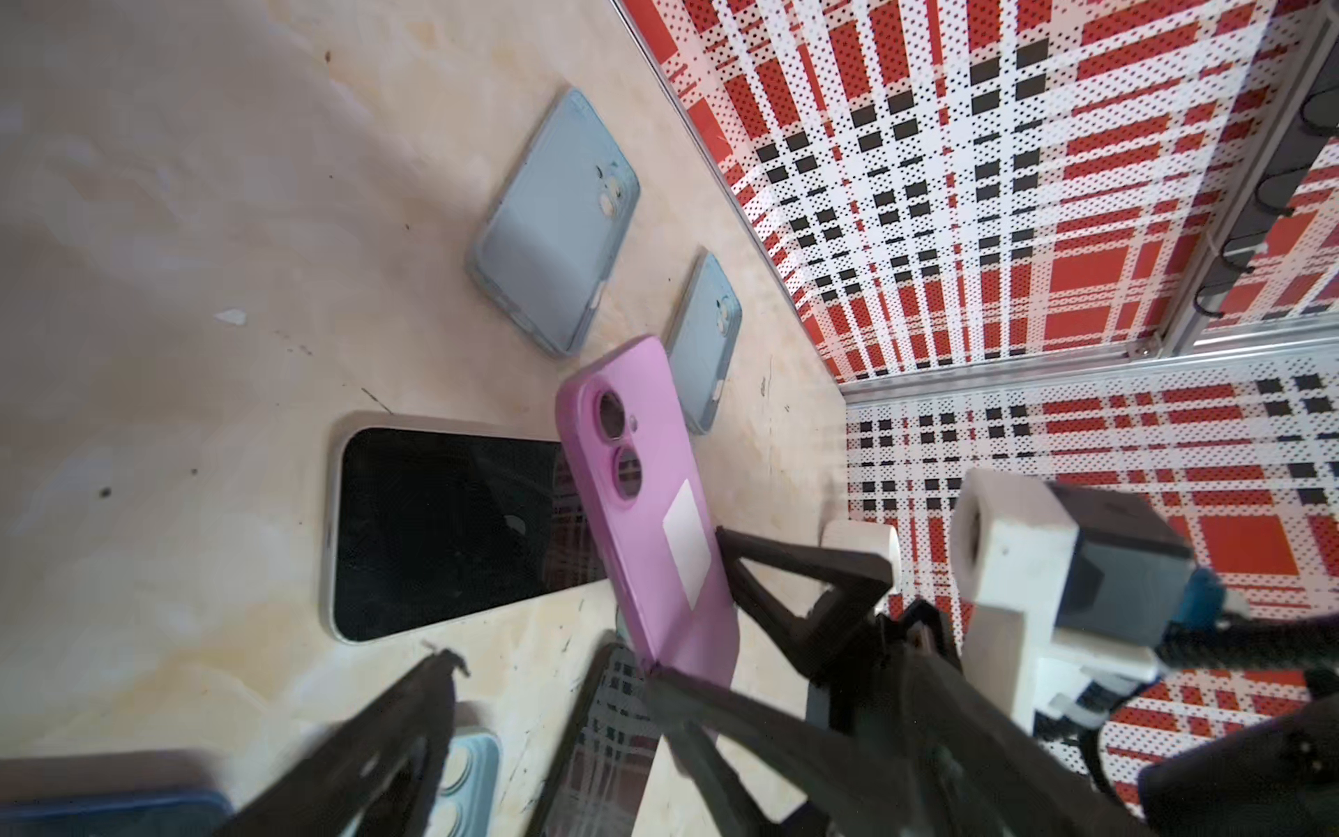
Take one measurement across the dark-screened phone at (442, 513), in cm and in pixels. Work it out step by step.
Real size ≈ 7.5 cm
Endpoints: (419, 424), (469, 614)
Size in pixels = √((469 - 419)² + (614 - 424)²) = 196 px
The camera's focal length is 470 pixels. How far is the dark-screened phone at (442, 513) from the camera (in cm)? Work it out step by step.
Distance from the camera = focal length · real size / size in pixels = 470 · 7.5 / 196 = 18.0 cm
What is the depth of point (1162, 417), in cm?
67.0
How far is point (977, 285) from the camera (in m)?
0.645
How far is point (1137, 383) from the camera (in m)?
0.697
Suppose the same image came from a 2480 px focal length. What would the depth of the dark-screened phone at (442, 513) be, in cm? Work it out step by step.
Distance from the camera = focal length · real size / size in pixels = 2480 · 7.5 / 196 = 94.9 cm
